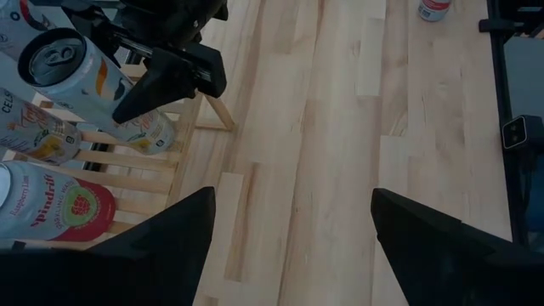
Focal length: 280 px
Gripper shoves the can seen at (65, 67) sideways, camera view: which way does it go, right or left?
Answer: left
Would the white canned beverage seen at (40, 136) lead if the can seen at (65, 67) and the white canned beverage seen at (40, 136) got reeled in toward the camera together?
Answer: no
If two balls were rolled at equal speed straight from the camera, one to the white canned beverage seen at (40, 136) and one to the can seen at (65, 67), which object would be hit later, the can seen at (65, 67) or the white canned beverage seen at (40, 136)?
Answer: the white canned beverage
